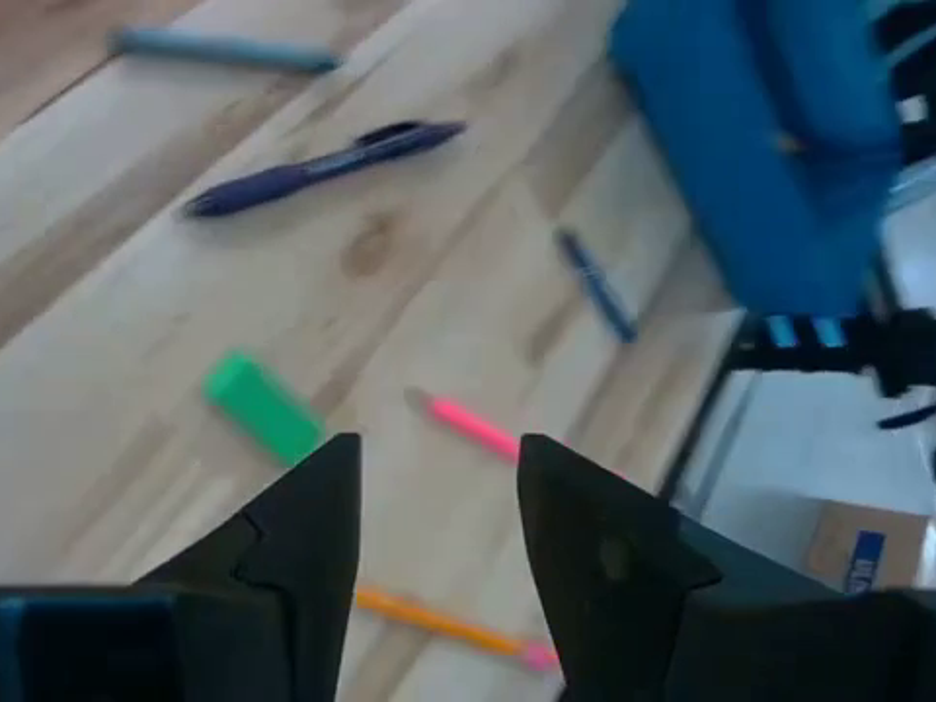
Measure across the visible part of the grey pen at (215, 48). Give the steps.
Physical span ≈ 8.7 cm
Edge pixels: (111, 38), (340, 62)
Span in pixels = √((340 − 111)² + (62 − 38)²) = 230 px
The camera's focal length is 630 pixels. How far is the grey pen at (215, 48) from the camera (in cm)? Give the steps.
Distance from the camera = focal length × physical span / span in pixels = 630 × 8.7 / 230 = 23.8 cm
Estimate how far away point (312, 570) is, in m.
0.065
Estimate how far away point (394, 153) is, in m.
0.269
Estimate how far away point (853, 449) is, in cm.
295.3
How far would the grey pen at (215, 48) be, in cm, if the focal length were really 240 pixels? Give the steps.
Distance from the camera = focal length × physical span / span in pixels = 240 × 8.7 / 230 = 9.1 cm
